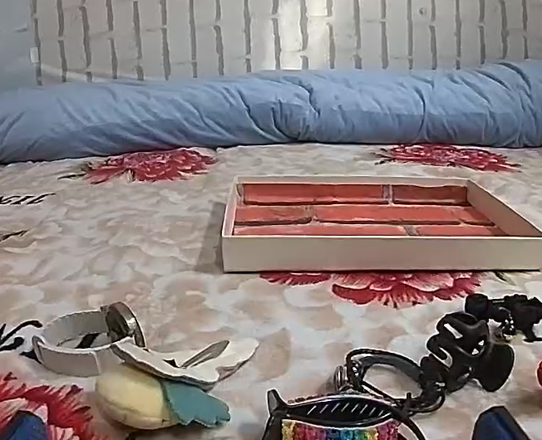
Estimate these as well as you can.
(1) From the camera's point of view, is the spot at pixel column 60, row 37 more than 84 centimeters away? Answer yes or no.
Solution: yes
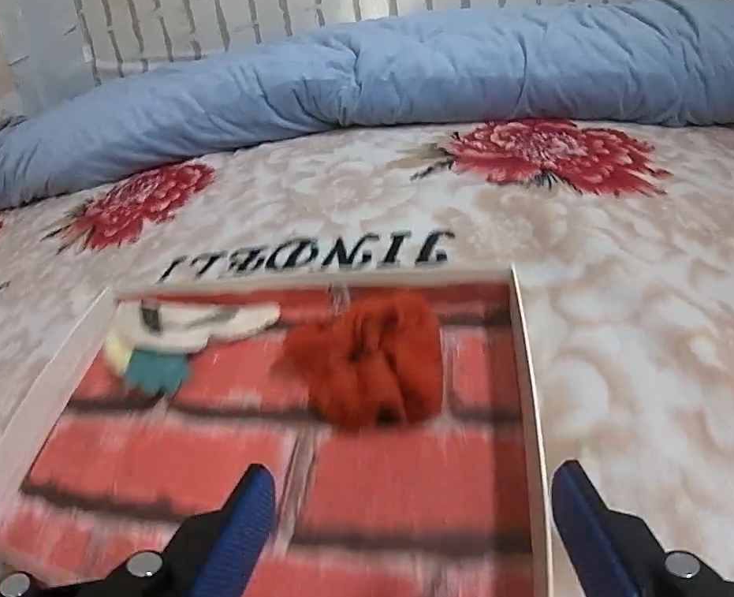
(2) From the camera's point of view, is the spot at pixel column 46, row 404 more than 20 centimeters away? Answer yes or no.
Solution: yes
